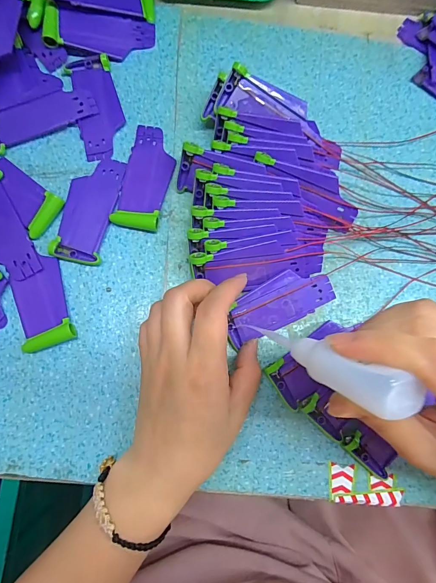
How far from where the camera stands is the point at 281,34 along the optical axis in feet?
1.005

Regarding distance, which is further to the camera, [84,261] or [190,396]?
[84,261]

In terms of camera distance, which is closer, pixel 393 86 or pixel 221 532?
pixel 393 86

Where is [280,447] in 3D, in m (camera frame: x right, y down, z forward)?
(0.045, 0.113, 0.241)

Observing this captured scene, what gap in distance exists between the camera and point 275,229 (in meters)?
0.246

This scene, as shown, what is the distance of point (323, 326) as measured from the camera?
0.255m

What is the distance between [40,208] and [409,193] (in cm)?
29.7

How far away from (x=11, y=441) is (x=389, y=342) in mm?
254

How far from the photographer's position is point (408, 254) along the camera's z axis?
26.9 cm

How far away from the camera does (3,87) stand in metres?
0.279

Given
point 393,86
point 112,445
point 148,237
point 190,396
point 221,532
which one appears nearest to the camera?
point 190,396

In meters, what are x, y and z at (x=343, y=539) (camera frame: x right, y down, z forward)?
(0.135, 0.266, 0.354)

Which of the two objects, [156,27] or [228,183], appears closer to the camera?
[228,183]

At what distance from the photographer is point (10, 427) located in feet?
0.785

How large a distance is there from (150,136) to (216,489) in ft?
0.908

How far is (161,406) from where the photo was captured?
0.651 ft

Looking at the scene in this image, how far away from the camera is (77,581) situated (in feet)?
0.636

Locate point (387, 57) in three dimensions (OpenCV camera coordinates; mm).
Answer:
(153, -210, 305)

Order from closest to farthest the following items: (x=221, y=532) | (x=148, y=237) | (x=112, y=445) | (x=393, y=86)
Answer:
(x=112, y=445) < (x=148, y=237) < (x=393, y=86) < (x=221, y=532)

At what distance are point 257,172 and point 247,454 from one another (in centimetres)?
20.6

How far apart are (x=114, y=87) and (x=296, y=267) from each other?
21.5cm

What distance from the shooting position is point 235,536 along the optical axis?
1.185 ft

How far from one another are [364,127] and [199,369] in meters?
0.251
